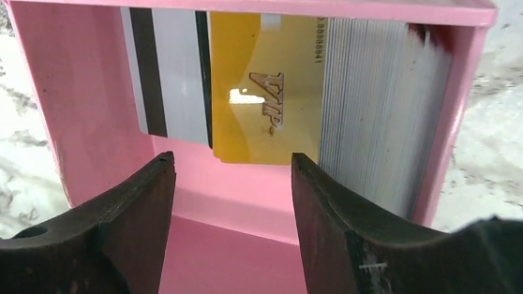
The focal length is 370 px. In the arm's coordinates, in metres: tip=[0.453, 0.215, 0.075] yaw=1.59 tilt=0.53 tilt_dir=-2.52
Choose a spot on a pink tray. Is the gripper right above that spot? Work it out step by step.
Pink tray: pixel (231, 273)
Going straight down, the gripper lands at: (256, 125)
Gap right in the image: about -0.014 m
Gap up in the image: about -0.096 m
Image right, in the arm's axes = (cos(yaw), sin(yaw)) = (cos(1.59), sin(1.59)) = (-0.019, 1.000)
Image up, in the arm's axes = (-sin(yaw), cos(yaw)) = (-1.000, -0.019)
Move = gap right * image right + gap up * image up = -0.014 * (-0.019, 1.000) + (-0.096) * (-1.000, -0.019) = (0.096, -0.012) m
Target = tip + move = (0.453, 0.215) + (0.096, -0.012) = (0.549, 0.203) m
Length of the move = sqrt(0.096^2 + (-0.012)^2) = 0.097 m
Lined up (within 0.02 m)? 0.097 >= 0.02, so no
